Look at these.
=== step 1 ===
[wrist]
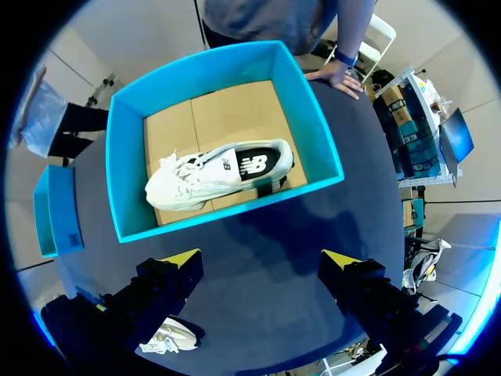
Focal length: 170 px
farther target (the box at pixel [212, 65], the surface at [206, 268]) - The surface at [206, 268].
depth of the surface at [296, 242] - 35.2 centimeters.
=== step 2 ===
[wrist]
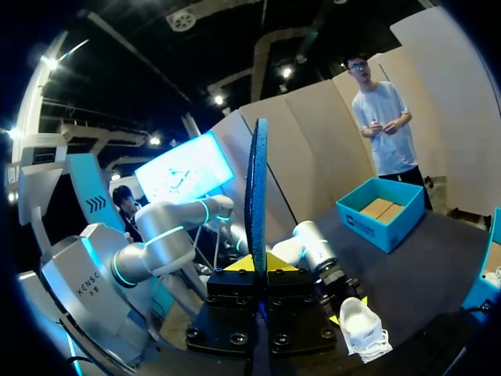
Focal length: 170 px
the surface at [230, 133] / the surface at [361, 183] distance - 199.4 centimeters.
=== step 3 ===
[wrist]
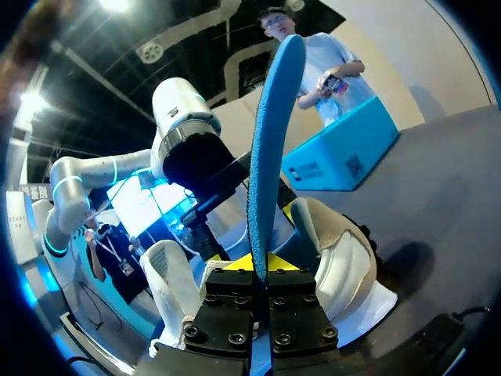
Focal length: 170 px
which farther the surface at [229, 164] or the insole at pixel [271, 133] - The surface at [229, 164].
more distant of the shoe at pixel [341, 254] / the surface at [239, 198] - The surface at [239, 198].
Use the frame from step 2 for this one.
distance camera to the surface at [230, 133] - 189.4 centimeters.
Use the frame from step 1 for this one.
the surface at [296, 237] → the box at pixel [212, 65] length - 41.3 centimeters.
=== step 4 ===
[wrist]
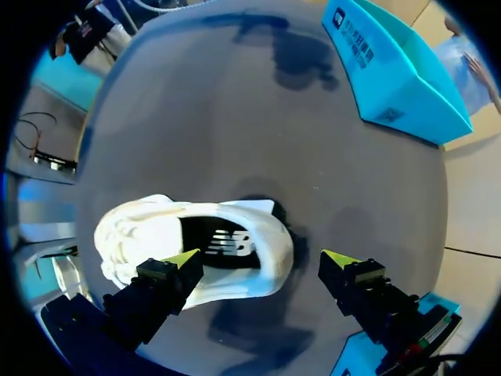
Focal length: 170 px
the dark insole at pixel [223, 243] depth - 16.4 centimeters.
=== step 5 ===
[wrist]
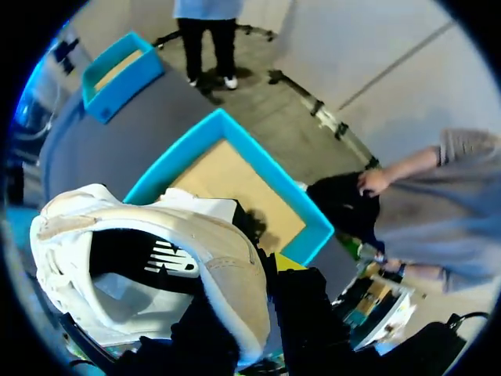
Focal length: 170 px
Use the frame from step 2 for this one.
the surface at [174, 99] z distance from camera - 350.0 centimeters.
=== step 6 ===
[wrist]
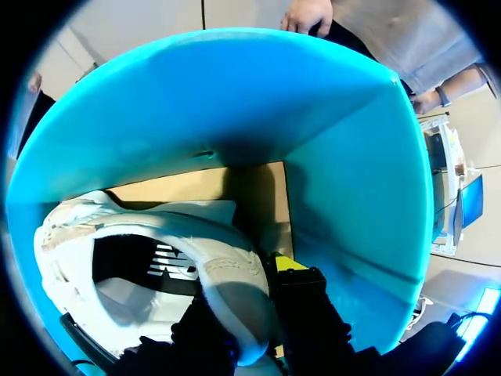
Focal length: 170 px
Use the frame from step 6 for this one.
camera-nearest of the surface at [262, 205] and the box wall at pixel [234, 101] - The box wall at pixel [234, 101].
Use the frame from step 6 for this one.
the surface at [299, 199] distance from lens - 13.9 centimeters.
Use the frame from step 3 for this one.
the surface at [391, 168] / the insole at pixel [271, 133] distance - 33.5 centimeters.
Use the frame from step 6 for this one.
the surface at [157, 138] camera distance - 6.3 centimeters.
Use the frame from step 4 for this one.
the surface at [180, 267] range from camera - 7.4 centimeters.
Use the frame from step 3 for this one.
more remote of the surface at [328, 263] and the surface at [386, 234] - The surface at [386, 234].
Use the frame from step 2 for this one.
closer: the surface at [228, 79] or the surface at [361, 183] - The surface at [361, 183].
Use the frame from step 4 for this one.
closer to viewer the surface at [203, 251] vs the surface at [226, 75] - The surface at [203, 251].
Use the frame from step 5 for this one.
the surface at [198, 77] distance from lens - 117.4 centimeters.
